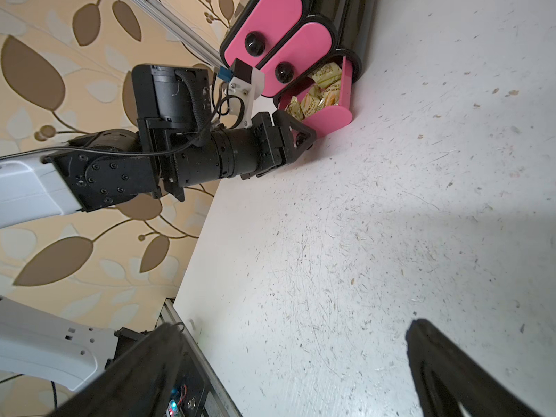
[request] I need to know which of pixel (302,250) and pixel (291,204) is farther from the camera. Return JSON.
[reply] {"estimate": "pixel (291,204)"}
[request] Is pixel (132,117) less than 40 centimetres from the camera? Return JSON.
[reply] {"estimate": false}
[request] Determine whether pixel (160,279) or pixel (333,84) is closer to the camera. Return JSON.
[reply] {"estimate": "pixel (333,84)"}
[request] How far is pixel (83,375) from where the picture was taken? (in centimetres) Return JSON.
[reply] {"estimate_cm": 35}
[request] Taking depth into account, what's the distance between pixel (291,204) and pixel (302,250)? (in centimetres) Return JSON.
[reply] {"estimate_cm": 9}
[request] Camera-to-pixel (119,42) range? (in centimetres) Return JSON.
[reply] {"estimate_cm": 66}
